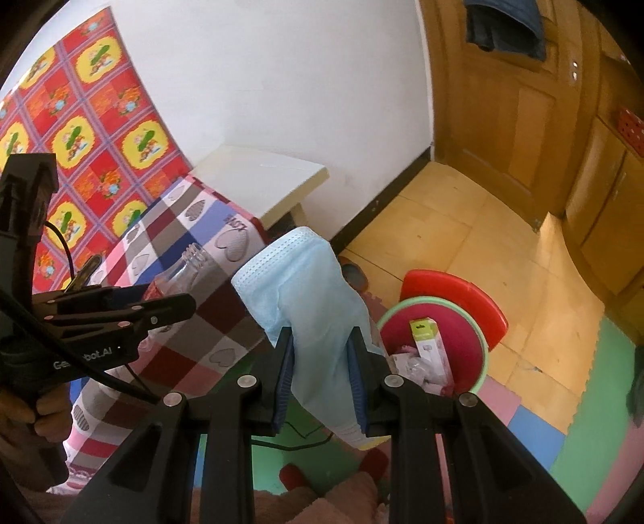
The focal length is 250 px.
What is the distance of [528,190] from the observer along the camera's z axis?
93.7cm

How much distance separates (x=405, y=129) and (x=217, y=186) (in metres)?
1.158

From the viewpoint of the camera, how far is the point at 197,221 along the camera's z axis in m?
0.383

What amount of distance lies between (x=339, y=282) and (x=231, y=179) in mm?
408

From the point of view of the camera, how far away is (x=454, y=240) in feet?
3.682

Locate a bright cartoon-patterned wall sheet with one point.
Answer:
[80,133]

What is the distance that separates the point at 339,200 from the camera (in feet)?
3.537

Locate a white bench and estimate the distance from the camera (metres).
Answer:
[263,171], 0.419 metres

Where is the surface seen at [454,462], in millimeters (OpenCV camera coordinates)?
(40, 58, 50)

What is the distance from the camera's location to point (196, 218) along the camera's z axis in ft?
1.283

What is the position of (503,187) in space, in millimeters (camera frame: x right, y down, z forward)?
(1055, -482, 1104)

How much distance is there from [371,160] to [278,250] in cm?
112.7

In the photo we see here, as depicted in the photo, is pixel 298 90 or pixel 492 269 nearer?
pixel 298 90

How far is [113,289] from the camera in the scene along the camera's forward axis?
14.0 centimetres

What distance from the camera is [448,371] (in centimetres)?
50.1

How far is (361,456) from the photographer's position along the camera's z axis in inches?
27.69

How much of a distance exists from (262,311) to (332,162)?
0.925 meters

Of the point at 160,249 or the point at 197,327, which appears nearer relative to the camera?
the point at 197,327
